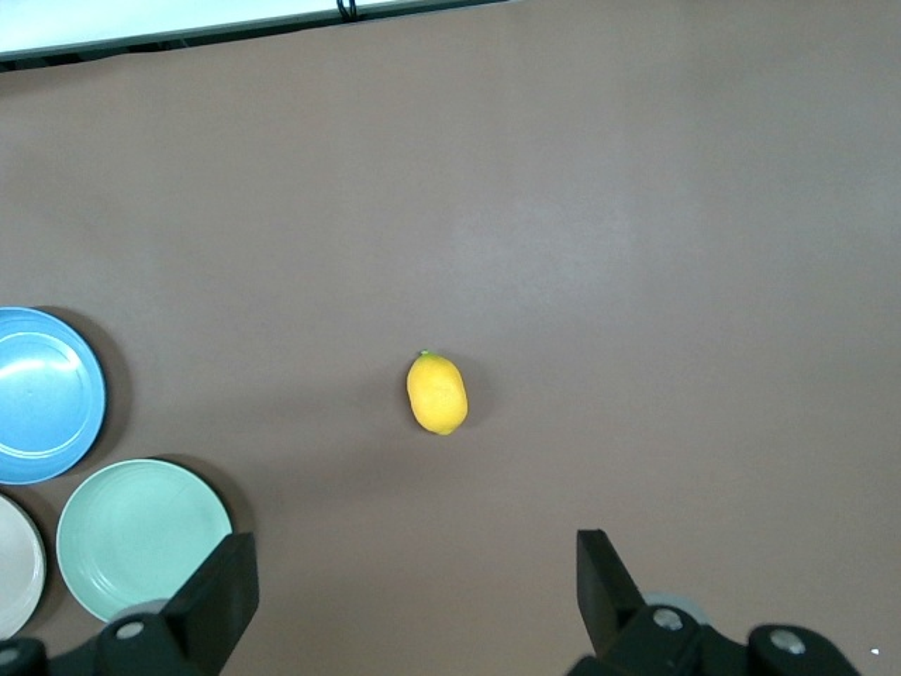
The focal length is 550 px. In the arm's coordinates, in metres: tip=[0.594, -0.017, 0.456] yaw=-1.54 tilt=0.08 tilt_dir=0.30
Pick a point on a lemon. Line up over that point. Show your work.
Lemon: pixel (437, 390)
Where the gripper would land: (448, 381)
Gap right in the image ~ -0.012 m
Gap up in the image ~ -0.009 m
Image right, in the arm's axes = (cos(yaw), sin(yaw)) = (cos(-1.54), sin(-1.54)) = (0.031, -1.000)
Image up, in the arm's axes = (-sin(yaw), cos(yaw)) = (1.000, 0.031)
Move = gap right * image right + gap up * image up = -0.012 * (0.031, -1.000) + (-0.009) * (1.000, 0.031) = (-0.009, 0.012) m
Goal = tip + move = (0.594, -0.017) + (-0.009, 0.012) = (0.585, -0.005) m
Distance to move = sqrt((-0.009)**2 + 0.012**2) = 0.015 m
Already lined up (within 0.02 m)? 0.015 < 0.02, so yes
